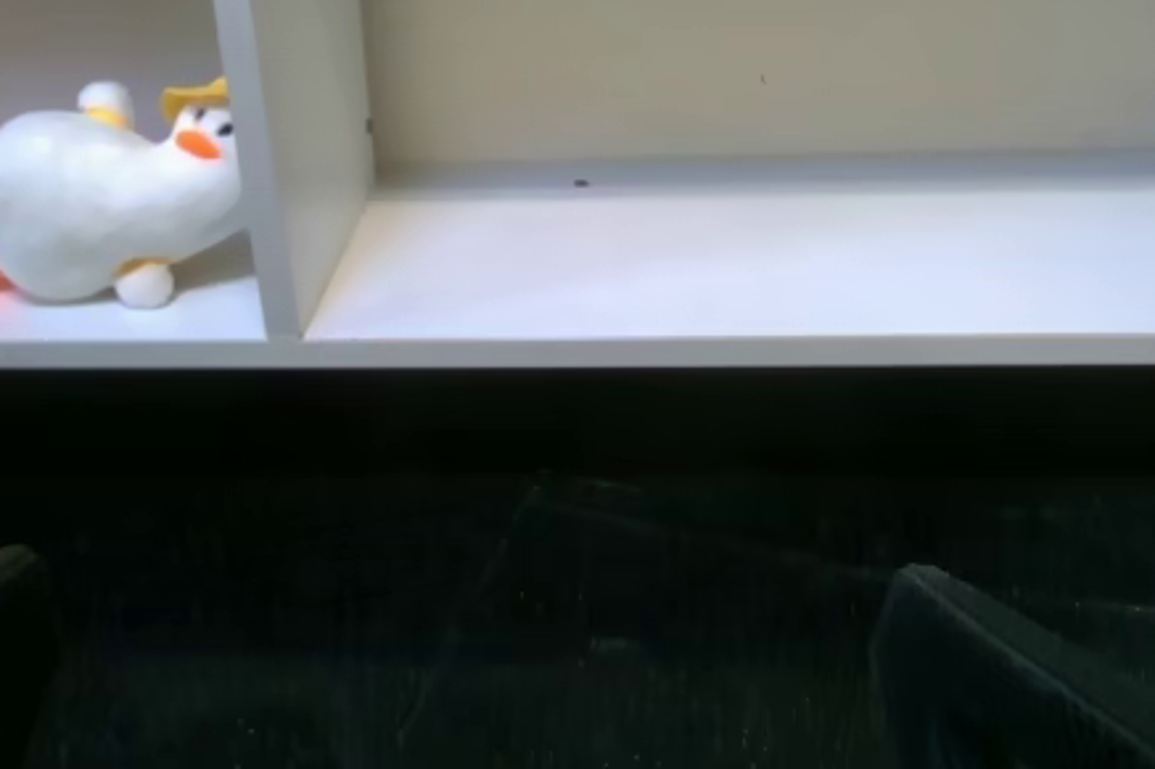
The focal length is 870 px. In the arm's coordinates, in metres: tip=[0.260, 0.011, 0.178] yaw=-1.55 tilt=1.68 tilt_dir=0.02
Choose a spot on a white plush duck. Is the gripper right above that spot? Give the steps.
White plush duck: at (104, 204)
Going straight down, the gripper lands: below the image
Gap right in the image ≈ -0.171 m
Gap up in the image ≈ 0.245 m
Image right, in the arm's axes = (cos(yaw), sin(yaw)) = (cos(-1.55), sin(-1.55)) = (0.021, -1.000)
Image up, in the arm's axes = (-sin(yaw), cos(yaw)) = (1.000, 0.021)
Move = gap right * image right + gap up * image up = -0.171 * (0.021, -1.000) + 0.245 * (1.000, 0.021) = (0.241, 0.176) m
Goal = tip + move = (0.260, 0.011) + (0.241, 0.176) = (0.501, 0.187) m
Length of the move = sqrt(0.241^2 + 0.176^2) = 0.298 m
Lined up (within 0.02 m)? 0.298 >= 0.02, so no
